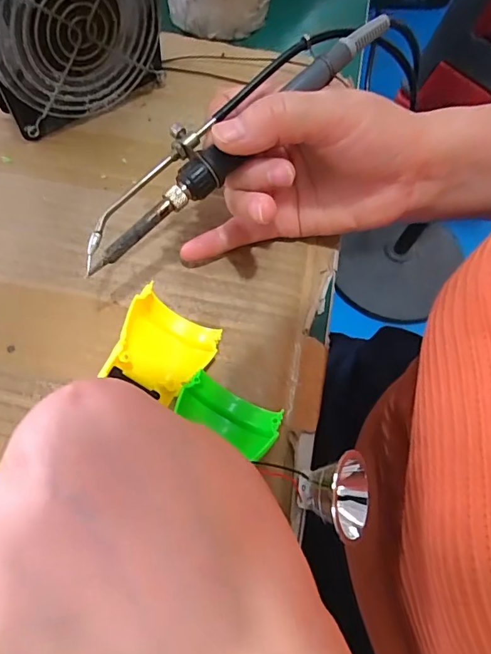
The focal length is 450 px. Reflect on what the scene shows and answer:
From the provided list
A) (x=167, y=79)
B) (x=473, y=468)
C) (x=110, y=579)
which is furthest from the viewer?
(x=167, y=79)

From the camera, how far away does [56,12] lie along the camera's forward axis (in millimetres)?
255

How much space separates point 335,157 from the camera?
0.239m

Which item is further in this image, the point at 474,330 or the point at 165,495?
the point at 474,330

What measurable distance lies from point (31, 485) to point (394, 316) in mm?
1083

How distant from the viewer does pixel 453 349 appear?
23.1 centimetres

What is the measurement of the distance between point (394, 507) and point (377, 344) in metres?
0.225

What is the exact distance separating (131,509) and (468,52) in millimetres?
1258

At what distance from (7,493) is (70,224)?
0.203 m

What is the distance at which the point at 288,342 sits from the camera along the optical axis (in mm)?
269

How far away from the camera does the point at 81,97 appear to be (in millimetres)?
305

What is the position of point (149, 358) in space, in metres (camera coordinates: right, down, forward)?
(-0.054, 0.017, 0.241)

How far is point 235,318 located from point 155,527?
0.554 ft

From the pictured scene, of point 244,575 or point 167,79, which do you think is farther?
point 167,79

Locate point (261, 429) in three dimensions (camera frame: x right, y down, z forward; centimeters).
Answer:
(0.6, 5.2, 23.2)

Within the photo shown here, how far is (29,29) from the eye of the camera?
0.253m

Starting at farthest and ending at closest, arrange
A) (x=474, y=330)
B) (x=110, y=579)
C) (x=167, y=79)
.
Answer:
(x=167, y=79)
(x=474, y=330)
(x=110, y=579)

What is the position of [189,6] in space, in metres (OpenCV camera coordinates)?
(-0.048, -0.261, 0.359)

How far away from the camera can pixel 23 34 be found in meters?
0.253

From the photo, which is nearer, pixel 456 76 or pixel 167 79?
pixel 167 79

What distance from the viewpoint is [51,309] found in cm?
25.9

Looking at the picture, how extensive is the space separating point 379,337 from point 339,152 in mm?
284

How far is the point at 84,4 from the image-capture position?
0.848 ft
